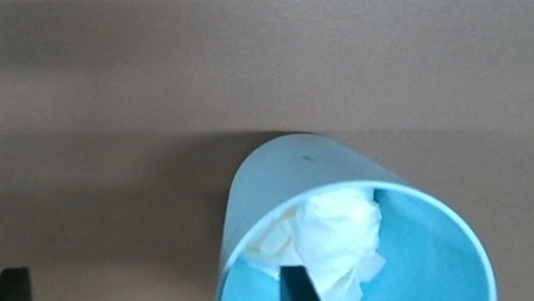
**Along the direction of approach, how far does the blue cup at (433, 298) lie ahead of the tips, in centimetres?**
0.5 cm forward.

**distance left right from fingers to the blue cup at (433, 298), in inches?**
That's 3.4 in to the right.

